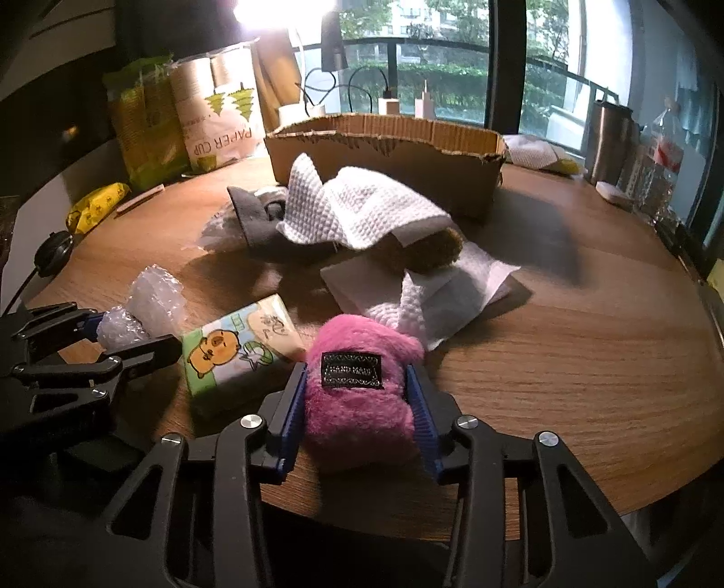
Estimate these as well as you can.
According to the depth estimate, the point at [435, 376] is 14 centimeters from the camera.
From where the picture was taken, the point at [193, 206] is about 31 centimeters away.
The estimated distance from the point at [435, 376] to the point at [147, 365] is 16 centimeters.
